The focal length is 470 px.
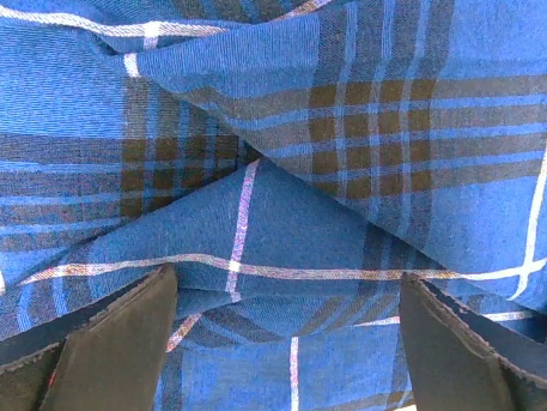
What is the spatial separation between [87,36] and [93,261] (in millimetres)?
61

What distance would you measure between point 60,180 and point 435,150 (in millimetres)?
105

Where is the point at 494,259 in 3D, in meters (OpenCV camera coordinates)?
(0.076, 0.018, 0.155)

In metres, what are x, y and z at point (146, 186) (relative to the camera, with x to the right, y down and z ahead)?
(-0.036, -0.005, 0.137)

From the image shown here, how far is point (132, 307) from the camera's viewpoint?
0.115 meters

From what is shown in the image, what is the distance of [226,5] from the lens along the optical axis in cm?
11.7

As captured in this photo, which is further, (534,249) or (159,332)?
(534,249)

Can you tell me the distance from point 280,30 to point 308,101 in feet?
0.061

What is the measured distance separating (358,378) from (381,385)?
1.2 centimetres

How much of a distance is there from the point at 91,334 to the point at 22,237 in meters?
0.055

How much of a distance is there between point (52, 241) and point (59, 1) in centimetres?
6.5

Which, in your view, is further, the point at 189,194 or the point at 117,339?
the point at 189,194

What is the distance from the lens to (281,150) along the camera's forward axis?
124 millimetres

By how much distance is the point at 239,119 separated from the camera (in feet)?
0.392

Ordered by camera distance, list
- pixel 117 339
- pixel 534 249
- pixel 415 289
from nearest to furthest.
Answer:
pixel 117 339 < pixel 415 289 < pixel 534 249

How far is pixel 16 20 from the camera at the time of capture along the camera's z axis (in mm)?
108

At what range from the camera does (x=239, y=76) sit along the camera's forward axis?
11.4cm

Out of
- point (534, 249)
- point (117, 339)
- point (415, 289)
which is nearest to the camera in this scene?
point (117, 339)

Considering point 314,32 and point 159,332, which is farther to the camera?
point 159,332

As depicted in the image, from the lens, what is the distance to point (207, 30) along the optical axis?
112 mm

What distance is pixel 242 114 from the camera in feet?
0.390

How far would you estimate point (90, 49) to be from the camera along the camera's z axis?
11.7 cm

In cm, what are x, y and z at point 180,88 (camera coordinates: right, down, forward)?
(-2.2, -2.8, 11.5)
